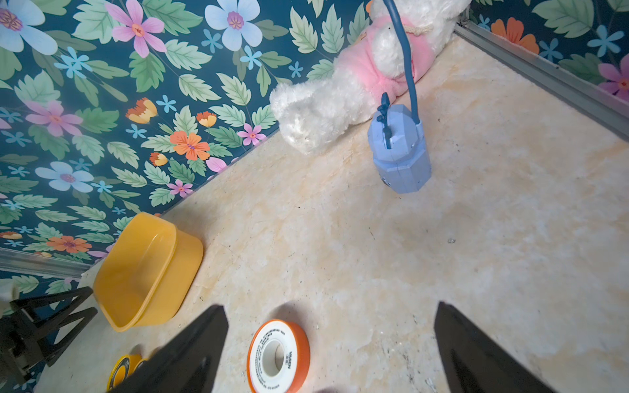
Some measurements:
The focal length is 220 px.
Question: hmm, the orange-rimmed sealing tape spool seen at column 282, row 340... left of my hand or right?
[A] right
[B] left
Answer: B

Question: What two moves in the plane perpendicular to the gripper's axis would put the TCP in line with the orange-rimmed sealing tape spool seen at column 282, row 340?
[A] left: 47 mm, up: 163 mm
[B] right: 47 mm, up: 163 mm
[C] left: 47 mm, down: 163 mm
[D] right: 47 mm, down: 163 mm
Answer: C

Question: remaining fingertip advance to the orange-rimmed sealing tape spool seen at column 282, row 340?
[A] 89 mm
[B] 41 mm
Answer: A

